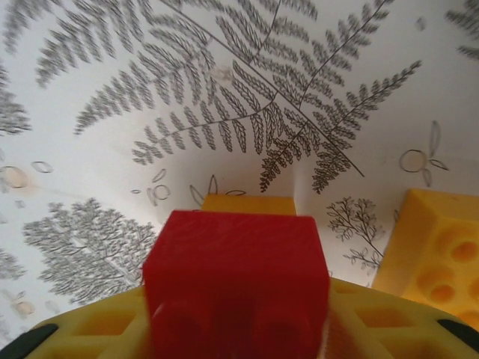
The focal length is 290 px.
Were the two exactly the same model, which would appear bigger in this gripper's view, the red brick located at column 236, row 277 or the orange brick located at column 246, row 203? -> the red brick
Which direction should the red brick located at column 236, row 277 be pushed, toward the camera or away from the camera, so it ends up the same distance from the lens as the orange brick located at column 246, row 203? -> away from the camera
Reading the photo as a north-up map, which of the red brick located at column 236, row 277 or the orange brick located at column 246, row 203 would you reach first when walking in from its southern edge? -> the red brick
